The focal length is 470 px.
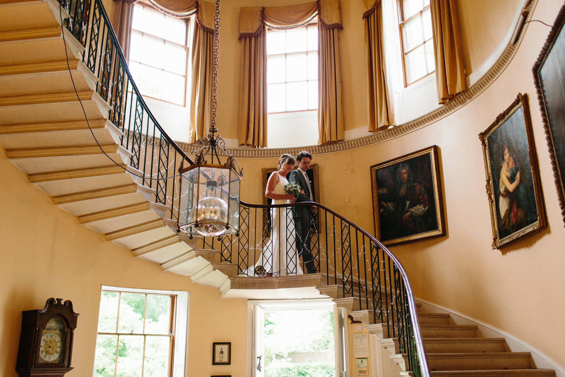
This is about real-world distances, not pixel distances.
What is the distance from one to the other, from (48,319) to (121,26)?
4.81 meters

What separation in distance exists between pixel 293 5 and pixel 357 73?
1837 mm

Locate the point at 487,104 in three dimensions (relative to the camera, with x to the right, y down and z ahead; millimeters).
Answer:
(2465, -1014, 5696)

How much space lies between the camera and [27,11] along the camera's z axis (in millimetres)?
3267

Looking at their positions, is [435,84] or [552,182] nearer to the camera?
[552,182]

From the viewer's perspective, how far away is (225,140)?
8076 mm

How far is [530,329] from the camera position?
15.3 ft

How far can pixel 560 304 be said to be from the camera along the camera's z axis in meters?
4.14

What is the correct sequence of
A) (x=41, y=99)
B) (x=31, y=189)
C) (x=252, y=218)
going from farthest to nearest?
(x=252, y=218), (x=31, y=189), (x=41, y=99)

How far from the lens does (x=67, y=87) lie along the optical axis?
3.87 m

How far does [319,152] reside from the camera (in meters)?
7.96

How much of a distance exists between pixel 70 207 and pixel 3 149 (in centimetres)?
98

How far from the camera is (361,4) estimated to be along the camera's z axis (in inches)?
323

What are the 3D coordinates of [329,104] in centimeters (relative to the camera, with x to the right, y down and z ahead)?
(79, -139, 791)

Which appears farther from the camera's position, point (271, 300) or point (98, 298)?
point (271, 300)

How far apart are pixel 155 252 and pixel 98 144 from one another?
2.06m

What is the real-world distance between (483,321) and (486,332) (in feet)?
0.47

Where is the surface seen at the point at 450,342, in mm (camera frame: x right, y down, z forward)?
(1767, 1618, 4974)

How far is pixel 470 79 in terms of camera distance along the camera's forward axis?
6.23 m

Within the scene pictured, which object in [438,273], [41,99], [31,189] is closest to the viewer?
[41,99]

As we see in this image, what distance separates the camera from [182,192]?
3689 millimetres

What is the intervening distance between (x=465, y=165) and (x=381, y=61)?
7.89 ft
